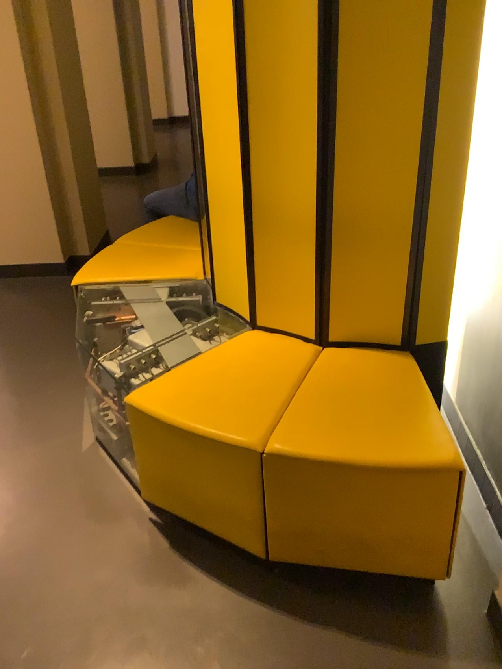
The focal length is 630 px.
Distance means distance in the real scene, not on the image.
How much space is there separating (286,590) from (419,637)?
1.28ft

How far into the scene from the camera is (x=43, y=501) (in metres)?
2.24

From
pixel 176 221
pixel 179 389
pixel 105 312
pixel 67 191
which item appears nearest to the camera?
pixel 179 389

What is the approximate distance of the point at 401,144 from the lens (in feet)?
5.97

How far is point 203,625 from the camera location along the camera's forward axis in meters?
1.76

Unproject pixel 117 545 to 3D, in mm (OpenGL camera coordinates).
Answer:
(-437, -693, -2038)

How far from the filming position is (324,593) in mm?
1848

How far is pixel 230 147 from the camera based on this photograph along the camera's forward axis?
84.4 inches

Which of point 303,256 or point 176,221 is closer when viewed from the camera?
point 303,256

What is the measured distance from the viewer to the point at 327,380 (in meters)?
1.94

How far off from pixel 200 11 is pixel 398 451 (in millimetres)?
1461

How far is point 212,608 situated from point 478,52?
6.09 ft

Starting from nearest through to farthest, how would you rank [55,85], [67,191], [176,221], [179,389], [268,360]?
[179,389] < [268,360] < [176,221] < [55,85] < [67,191]

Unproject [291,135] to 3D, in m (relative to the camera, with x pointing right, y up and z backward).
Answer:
(0.12, 0.60, -1.90)

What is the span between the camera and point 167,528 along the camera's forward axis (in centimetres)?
209

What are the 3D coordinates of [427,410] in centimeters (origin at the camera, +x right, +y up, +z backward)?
(50, -21, -178)

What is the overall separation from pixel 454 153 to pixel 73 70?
2.75 m

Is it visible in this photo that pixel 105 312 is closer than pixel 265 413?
No

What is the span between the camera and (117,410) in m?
2.23

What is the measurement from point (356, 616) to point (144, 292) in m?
1.54

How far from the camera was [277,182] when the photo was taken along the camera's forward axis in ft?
6.53

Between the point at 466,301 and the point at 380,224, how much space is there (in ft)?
1.86

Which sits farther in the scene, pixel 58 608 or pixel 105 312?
pixel 105 312
